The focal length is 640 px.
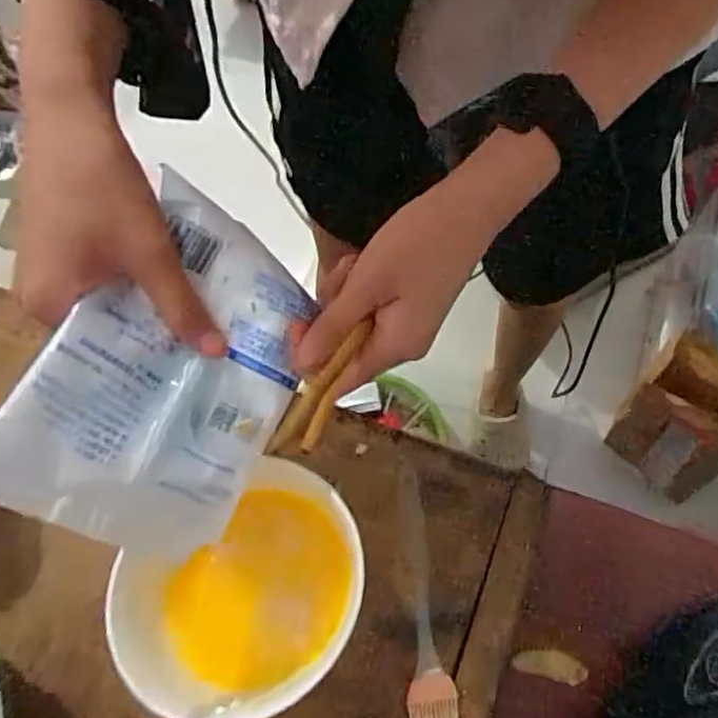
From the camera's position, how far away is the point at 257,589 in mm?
373

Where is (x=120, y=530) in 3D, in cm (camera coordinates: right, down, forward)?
(-9.5, 6.9, 28.8)

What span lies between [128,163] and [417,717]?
0.32 meters

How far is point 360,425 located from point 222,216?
17.6cm

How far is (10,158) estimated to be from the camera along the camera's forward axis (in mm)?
1263

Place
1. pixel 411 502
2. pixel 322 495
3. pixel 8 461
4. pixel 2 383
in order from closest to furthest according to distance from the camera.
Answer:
pixel 8 461 < pixel 322 495 < pixel 411 502 < pixel 2 383

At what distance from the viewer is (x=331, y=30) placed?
444mm

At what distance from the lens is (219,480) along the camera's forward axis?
310 millimetres

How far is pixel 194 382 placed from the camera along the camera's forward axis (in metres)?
0.31

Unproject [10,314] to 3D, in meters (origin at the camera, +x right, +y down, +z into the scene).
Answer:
(-0.239, -0.033, 0.493)

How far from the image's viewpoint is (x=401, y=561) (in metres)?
0.40

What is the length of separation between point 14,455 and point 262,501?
0.15 m

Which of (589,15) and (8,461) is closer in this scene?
(8,461)

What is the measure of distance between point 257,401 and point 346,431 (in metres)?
0.12

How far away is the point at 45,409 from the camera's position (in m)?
0.27

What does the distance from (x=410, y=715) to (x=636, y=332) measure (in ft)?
3.25

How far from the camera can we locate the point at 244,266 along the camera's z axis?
0.32 metres

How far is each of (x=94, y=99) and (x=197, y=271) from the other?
8.3 cm

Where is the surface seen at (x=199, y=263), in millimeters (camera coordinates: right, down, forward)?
(-72, -46, 313)

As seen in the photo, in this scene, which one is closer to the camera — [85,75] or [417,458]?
[85,75]

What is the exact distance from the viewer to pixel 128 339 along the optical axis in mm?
296

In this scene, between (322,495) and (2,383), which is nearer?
(322,495)

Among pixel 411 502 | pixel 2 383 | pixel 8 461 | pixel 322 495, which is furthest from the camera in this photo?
pixel 2 383
